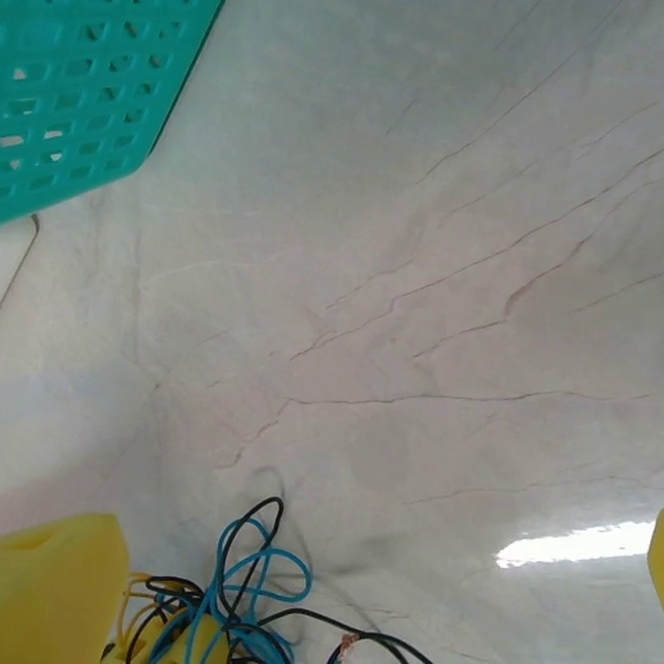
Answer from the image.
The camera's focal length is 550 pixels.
Prompt: How should the gripper move sideways to get away from the teal basket located at (x=60, y=88): to the left or to the right?
[A] right
[B] left
Response: [A] right

Prompt: Would a 100 millimetres forward shift leave the gripper's fingertips short of the teal basket located at (x=60, y=88)?
[A] Yes
[B] No
Response: [B] No

Prompt: which vertical way in the frame should the gripper move to line up with the teal basket located at (x=60, y=88)?
[A] up
[B] down
Response: [A] up

